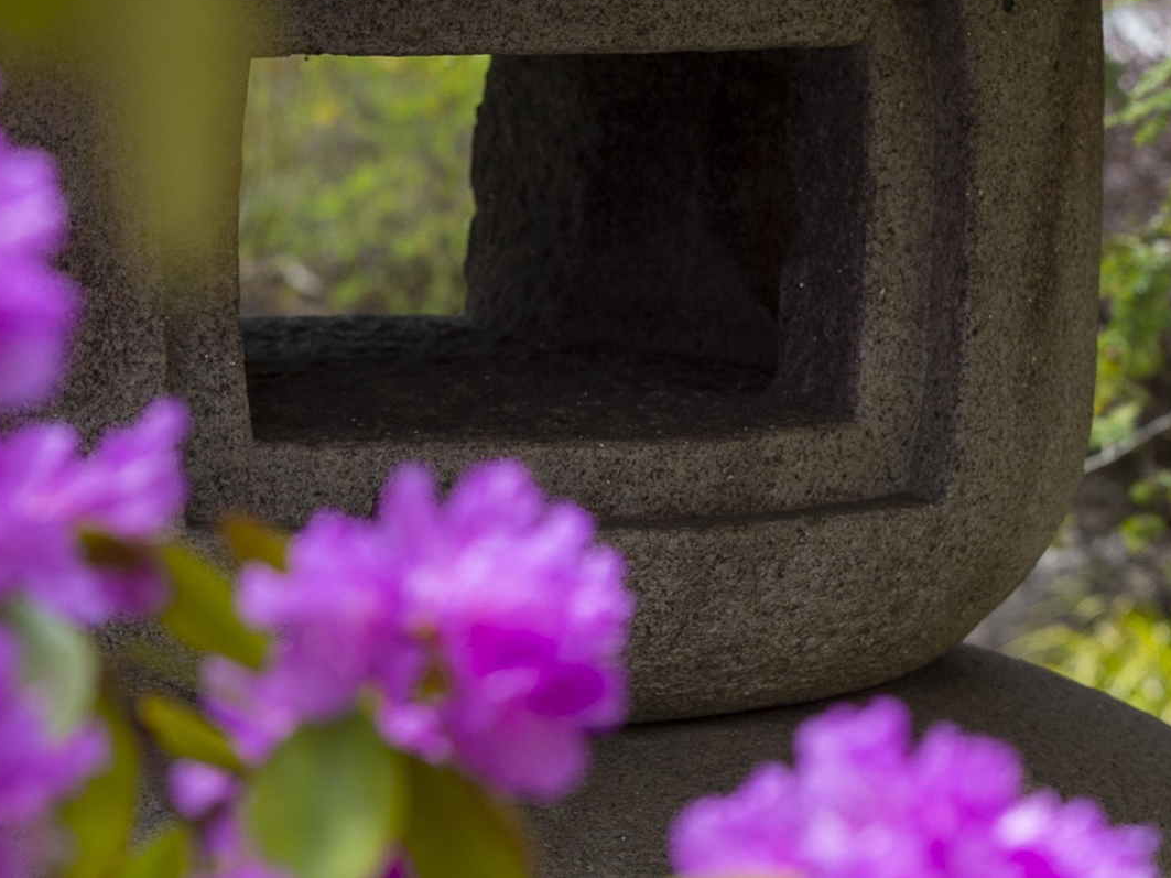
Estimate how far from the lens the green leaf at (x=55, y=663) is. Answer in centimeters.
From the look of it, the green leaf at (x=55, y=663) is 53.1 centimeters from the camera.
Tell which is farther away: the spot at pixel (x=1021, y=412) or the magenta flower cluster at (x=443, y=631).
Out of the spot at pixel (x=1021, y=412) and the magenta flower cluster at (x=443, y=631), the one further from the camera is the spot at pixel (x=1021, y=412).
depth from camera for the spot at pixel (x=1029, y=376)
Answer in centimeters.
The spot at pixel (x=1029, y=376) lies at roughly 102.3 centimeters from the camera.
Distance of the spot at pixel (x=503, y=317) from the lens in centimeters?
In this image, the depth of the spot at pixel (x=503, y=317) is roughly 124.1 centimeters.
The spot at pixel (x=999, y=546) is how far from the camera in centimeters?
Relative to the camera, the spot at pixel (x=999, y=546) sits at a depth of 103.5 centimeters.
